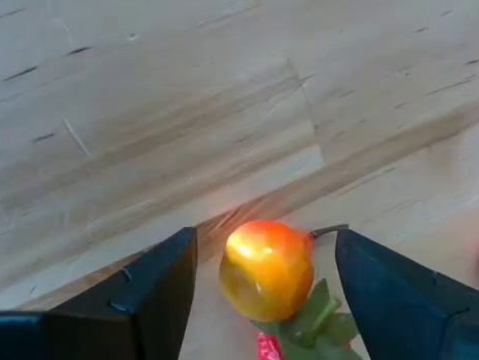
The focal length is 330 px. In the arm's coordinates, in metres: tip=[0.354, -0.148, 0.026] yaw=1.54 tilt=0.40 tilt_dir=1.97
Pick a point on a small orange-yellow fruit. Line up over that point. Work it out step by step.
Small orange-yellow fruit: pixel (262, 271)
Going straight down, the gripper lands at: (265, 244)
Offset right in the image ≈ -0.006 m
Offset up in the image ≈ -0.004 m
Image right, in the arm's axes = (cos(yaw), sin(yaw)) = (cos(1.54), sin(1.54)) = (0.031, 1.000)
Image up, in the arm's axes = (-sin(yaw), cos(yaw)) = (-1.000, 0.031)
Move = offset right × image right + offset up × image up = -0.006 × (0.031, 1.000) + (-0.004) × (-1.000, 0.031) = (0.004, -0.006) m
Target = tip + move = (0.354, -0.148) + (0.004, -0.006) = (0.358, -0.154) m
Distance to move = √(0.004² + (-0.006)²) = 0.007 m
Lined up to begin with (within 0.02 m)? 0.007 < 0.02, so yes
